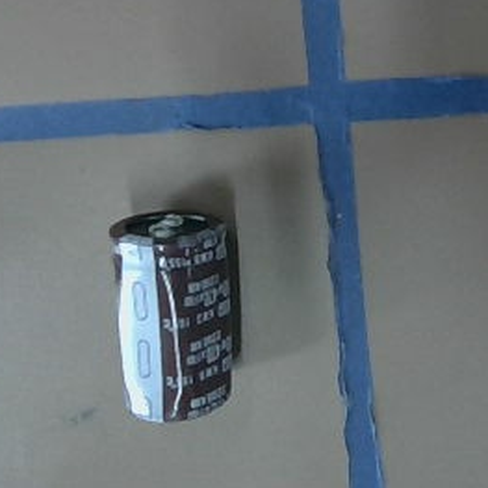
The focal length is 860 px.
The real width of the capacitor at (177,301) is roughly 0.03 m.
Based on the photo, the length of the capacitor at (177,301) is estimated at 0.05 m.
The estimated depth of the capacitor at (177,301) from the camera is 0.22 m.
